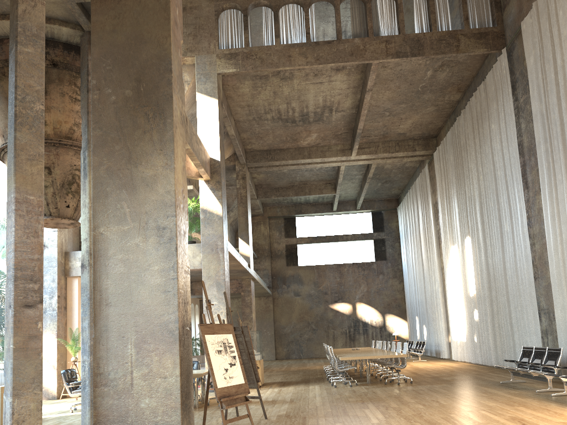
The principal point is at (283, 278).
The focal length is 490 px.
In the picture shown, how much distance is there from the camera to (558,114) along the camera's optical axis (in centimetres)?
1043

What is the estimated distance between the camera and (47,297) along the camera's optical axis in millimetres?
13190

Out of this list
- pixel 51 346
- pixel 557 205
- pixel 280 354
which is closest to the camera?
pixel 557 205

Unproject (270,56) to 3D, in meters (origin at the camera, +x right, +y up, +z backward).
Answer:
(-0.36, 6.22, -13.65)

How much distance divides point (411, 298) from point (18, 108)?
23483 mm

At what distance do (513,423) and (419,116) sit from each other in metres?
14.5

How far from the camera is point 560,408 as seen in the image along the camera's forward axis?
7.58 m

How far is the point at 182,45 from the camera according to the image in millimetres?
13834

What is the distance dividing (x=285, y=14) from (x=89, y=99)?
871 cm

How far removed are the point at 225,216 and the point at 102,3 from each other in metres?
7.33

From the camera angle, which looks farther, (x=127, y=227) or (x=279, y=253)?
(x=279, y=253)

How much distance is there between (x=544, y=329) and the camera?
39.6ft

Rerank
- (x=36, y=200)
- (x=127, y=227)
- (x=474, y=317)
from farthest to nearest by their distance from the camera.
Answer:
(x=474, y=317) → (x=127, y=227) → (x=36, y=200)

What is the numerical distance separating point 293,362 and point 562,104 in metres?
17.7

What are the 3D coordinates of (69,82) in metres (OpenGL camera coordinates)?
(-3.63, 3.33, -8.25)

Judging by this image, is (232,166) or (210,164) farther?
(232,166)

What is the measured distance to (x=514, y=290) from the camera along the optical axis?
1329 cm

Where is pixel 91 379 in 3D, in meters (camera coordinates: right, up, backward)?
(-2.79, -1.47, -7.07)

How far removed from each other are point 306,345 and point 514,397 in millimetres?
20535

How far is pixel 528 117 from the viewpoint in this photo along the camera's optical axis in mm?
12248

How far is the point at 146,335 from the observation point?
5.98 meters

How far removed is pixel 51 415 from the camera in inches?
385

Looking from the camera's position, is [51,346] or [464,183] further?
[464,183]
